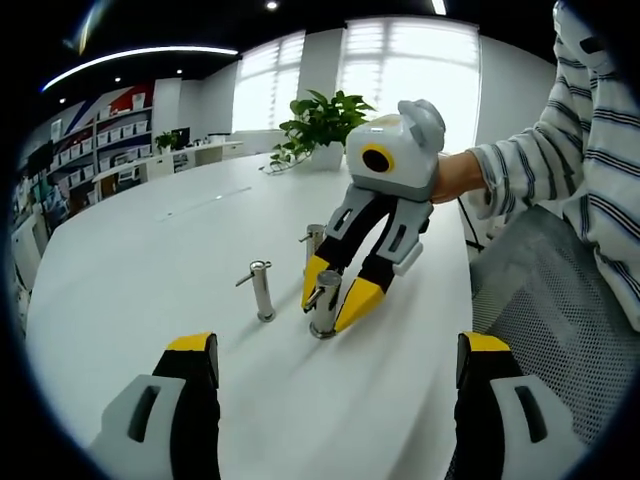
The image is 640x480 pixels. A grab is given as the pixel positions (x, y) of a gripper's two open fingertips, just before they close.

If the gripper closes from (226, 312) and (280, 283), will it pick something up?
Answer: Yes

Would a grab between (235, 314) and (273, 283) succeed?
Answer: Yes

